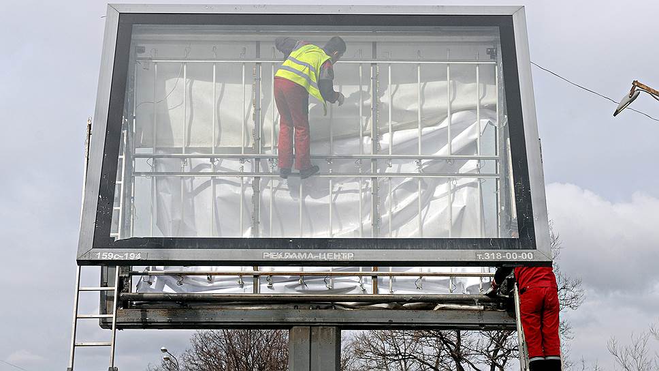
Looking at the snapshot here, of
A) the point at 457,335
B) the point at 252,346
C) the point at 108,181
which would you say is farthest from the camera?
the point at 252,346

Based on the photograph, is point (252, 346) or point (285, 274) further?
point (252, 346)

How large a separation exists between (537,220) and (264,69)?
8.86 ft

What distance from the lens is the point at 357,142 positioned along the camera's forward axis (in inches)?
289

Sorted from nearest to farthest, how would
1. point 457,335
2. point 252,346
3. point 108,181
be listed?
point 108,181
point 457,335
point 252,346

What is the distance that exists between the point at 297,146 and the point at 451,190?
137cm

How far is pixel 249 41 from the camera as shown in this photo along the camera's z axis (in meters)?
7.58

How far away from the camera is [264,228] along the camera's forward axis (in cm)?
703

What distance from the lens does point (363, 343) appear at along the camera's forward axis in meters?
28.7

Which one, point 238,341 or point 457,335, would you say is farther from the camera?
point 238,341

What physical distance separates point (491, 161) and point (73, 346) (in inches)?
150

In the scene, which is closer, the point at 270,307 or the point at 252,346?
the point at 270,307

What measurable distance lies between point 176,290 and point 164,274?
263mm

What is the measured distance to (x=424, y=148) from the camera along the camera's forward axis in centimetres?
735

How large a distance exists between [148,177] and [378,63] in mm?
2235

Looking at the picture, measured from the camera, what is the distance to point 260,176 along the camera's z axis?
7223mm

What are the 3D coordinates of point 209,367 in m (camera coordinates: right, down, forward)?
(-5.33, 8.07, 37.53)

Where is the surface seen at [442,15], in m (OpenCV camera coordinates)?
(1.02, -1.52, 7.59)

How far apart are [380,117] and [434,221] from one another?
103cm

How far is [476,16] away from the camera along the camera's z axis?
24.9 feet

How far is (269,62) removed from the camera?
24.7ft

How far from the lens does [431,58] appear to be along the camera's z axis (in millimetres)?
7559

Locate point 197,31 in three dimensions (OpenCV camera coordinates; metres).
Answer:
(-1.18, -1.36, 7.53)
